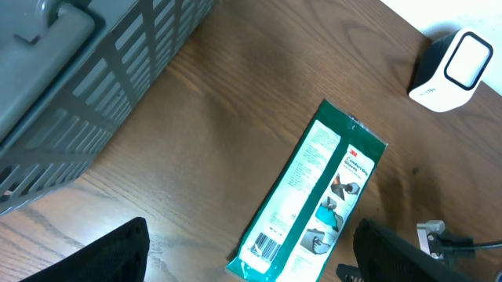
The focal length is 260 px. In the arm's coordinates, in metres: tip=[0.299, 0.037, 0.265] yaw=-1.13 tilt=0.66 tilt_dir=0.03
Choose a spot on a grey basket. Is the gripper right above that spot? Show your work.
Grey basket: at (74, 106)
Going straight down, the gripper lands at: (192, 191)
Error right in the picture ≈ -0.085 m
Error up in the picture ≈ 0.060 m
Picture right, in the arm's axes = (cos(yaw), sin(yaw)) = (cos(-1.13), sin(-1.13)) = (0.427, -0.904)
Picture up, in the arm's axes = (-sin(yaw), cos(yaw)) = (0.904, 0.427)
Move = error right × picture right + error up × picture up = -0.085 × (0.427, -0.904) + 0.060 × (0.904, 0.427) = (0.018, 0.102) m
Target = tip + move = (0.299, 0.037) + (0.018, 0.102) = (0.317, 0.139) m
Distance to move = √(0.018² + 0.102²) = 0.104 m
Lined up (within 0.02 m)? 0.104 ≥ 0.02, so no
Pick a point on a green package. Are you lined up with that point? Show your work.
Green package: at (290, 239)
Going straight down, the gripper lands at: (192, 191)
Error right in the picture ≈ 0.140 m
Error up in the picture ≈ -0.068 m
Picture right, in the arm's axes = (cos(yaw), sin(yaw)) = (cos(-1.13), sin(-1.13)) = (0.427, -0.904)
Picture up, in the arm's axes = (-sin(yaw), cos(yaw)) = (0.904, 0.427)
Move = error right × picture right + error up × picture up = 0.140 × (0.427, -0.904) + (-0.068) × (0.904, 0.427) = (-0.002, -0.156) m
Target = tip + move = (0.299, 0.037) + (-0.002, -0.156) = (0.297, -0.119) m
Distance to move = √((-0.002)² + (-0.156)²) = 0.156 m
Lined up (within 0.02 m)? 0.156 ≥ 0.02, so no
